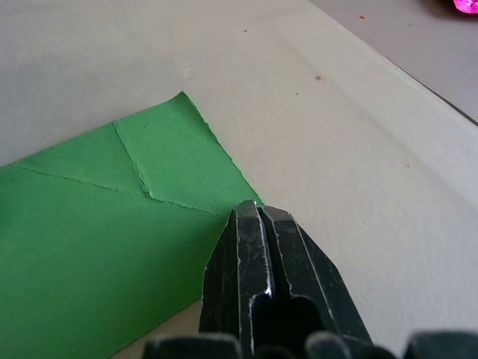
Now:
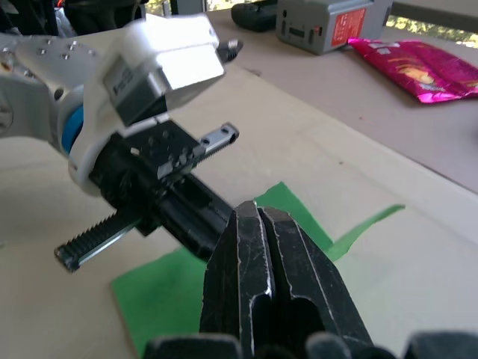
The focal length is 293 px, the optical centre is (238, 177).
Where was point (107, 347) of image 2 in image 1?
out of view
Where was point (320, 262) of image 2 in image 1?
on the gripper
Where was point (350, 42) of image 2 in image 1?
out of view
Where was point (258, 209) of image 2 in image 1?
on the gripper
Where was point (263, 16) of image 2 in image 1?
out of view
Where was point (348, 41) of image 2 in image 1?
out of view
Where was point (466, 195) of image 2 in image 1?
out of view
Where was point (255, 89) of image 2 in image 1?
out of view
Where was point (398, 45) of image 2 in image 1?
out of view
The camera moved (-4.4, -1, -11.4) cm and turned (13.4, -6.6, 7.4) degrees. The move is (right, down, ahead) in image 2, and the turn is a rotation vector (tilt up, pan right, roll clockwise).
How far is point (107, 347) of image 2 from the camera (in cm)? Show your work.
Same point in image 1: out of view, so can't triangulate
Depth ≈ 15.4 cm
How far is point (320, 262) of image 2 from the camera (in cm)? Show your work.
Same point in image 1: it moves with the camera, so can't triangulate
Depth ≈ 6.8 cm
